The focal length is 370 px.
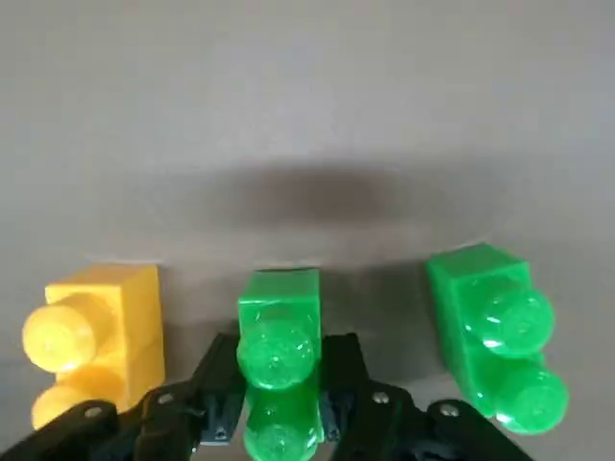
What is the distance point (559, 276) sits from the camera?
0.18m

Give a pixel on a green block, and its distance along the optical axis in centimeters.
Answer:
[278, 369], 11.6 centimeters

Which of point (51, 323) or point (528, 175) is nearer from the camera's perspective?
point (51, 323)

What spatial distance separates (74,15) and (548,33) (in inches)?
8.23

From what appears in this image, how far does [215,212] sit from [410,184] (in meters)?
0.09

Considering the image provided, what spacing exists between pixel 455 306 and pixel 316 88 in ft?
0.36

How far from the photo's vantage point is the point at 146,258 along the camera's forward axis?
0.18 metres

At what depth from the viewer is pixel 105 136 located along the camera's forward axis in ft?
0.56

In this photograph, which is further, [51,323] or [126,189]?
[126,189]

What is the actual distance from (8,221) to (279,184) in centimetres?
13.3

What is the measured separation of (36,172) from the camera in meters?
0.17

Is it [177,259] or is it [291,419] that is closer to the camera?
[291,419]

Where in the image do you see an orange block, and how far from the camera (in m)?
(90,341), 0.132 m

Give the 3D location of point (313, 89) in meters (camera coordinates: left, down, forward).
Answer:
(-0.001, -0.065, 0.167)

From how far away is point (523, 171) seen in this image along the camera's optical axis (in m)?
0.17

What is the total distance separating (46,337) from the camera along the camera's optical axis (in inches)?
5.11

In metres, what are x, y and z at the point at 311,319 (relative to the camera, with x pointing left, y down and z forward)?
(-0.001, 0.031, 0.135)

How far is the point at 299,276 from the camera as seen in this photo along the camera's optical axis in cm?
16.8

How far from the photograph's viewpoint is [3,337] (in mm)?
188
